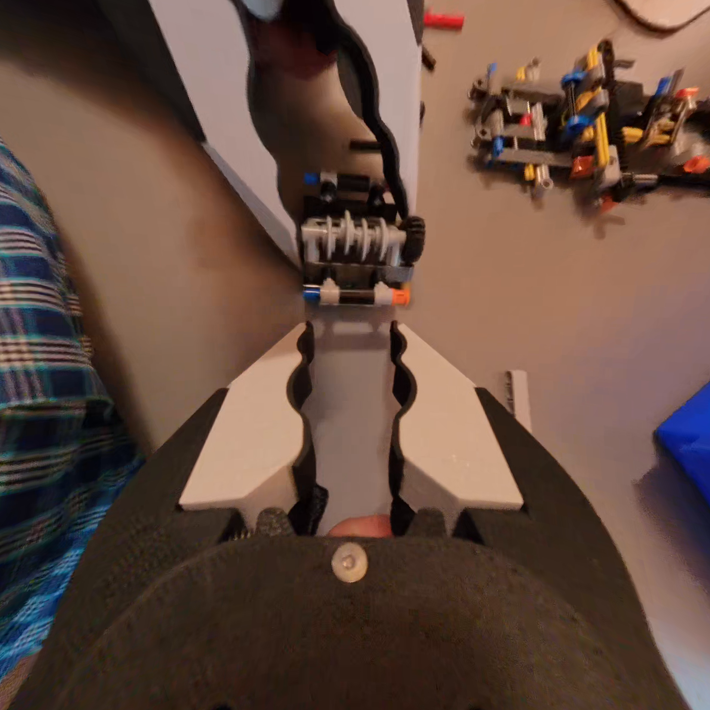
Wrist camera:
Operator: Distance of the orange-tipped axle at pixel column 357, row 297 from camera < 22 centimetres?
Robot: yes
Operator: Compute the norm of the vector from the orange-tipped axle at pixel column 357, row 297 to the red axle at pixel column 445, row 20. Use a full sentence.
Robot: The distance of the orange-tipped axle at pixel column 357, row 297 from the red axle at pixel column 445, row 20 is about 19.8 centimetres.
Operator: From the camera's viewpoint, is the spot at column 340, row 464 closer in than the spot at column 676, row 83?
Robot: yes
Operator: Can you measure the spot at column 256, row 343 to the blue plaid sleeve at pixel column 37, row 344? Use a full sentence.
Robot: A straight line from the spot at column 256, row 343 to the blue plaid sleeve at pixel column 37, row 344 would be 7.7 centimetres long.
